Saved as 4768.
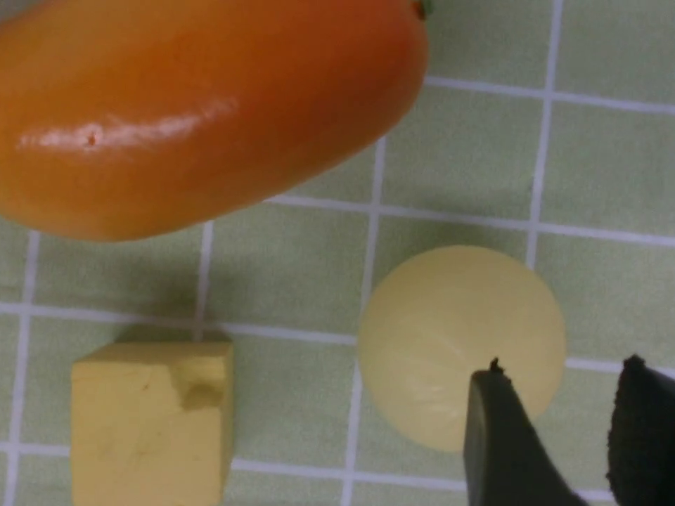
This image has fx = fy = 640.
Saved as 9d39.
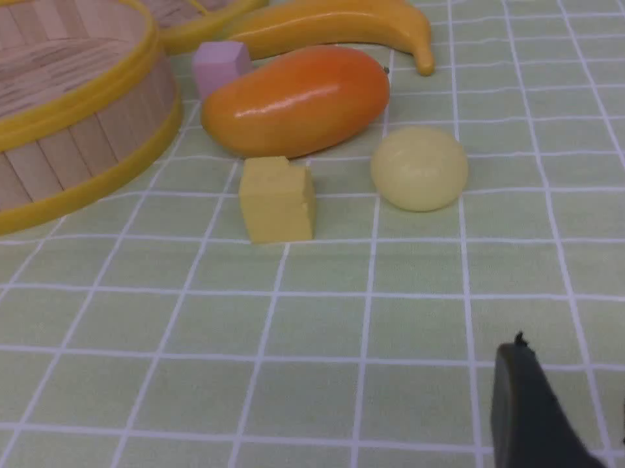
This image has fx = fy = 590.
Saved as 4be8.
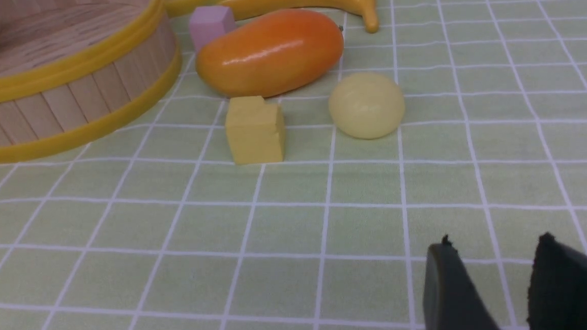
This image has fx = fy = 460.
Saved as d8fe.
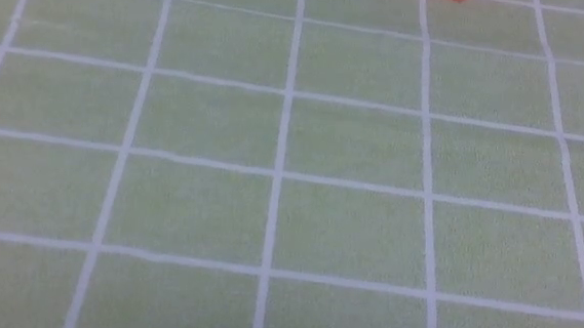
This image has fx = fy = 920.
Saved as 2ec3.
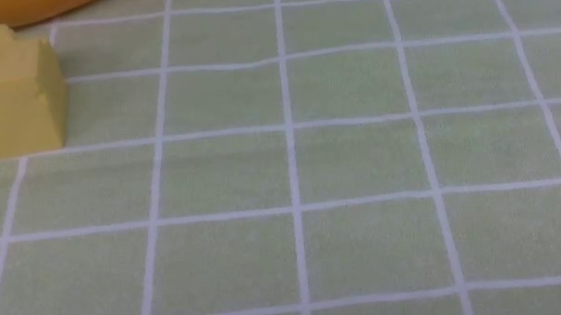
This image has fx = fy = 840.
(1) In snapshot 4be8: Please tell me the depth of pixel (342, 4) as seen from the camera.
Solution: About 482 mm from the camera.
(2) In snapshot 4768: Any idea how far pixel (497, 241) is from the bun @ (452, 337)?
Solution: About 49 mm.
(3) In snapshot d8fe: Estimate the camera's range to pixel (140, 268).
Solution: Roughly 255 mm.
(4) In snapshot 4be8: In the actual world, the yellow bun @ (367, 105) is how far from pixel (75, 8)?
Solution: Best guess: 355 mm.
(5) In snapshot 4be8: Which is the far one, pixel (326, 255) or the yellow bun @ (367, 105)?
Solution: The yellow bun @ (367, 105) is deeper.
